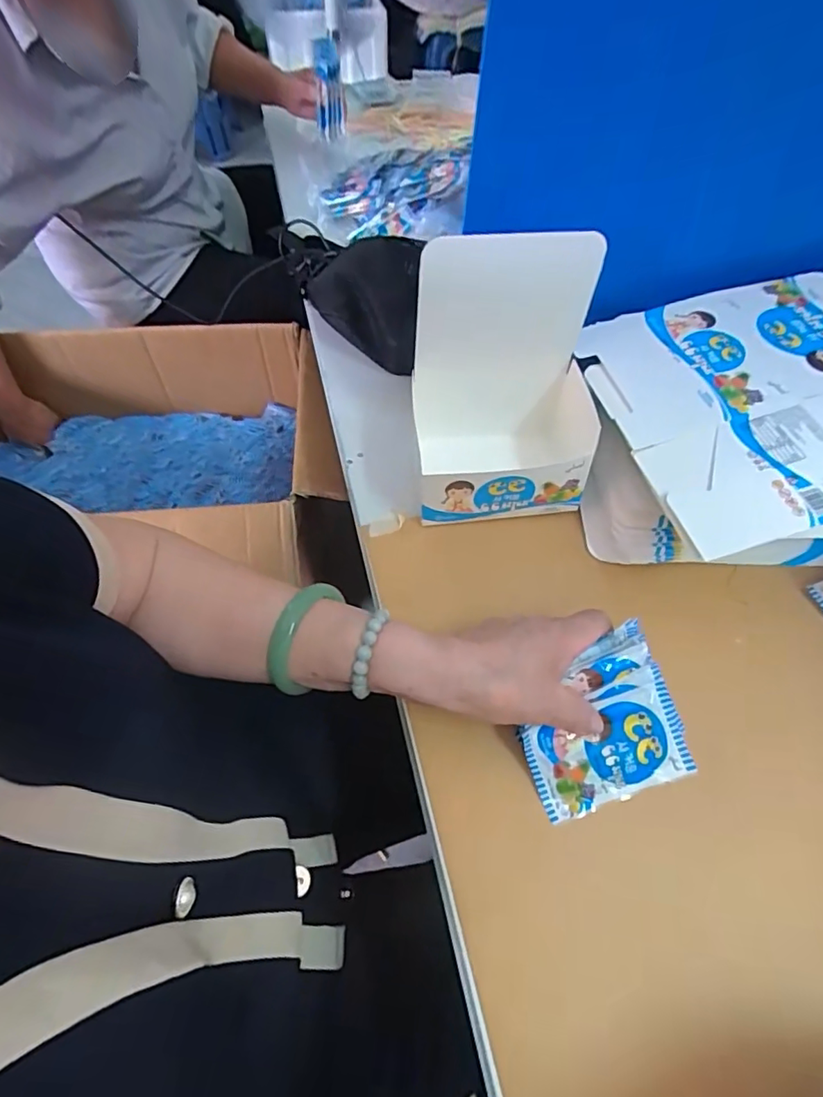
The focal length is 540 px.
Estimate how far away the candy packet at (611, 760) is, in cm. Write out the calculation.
Endpoints: (531, 777), (680, 719)
Real span ≈ 10.7 cm
Span in pixels = √((680 - 531)² + (777 - 719)²) = 160 px
Depth = focal length × real span / span in pixels = 540 × 10.7 / 160 = 36.1 cm
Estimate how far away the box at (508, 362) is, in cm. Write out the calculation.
Endpoints: (512, 234), (501, 517)
Real span ≈ 23.2 cm
Span in pixels = √((512 - 501)² + (517 - 234)²) = 283 px
Depth = focal length × real span / span in pixels = 540 × 23.2 / 283 = 44.3 cm
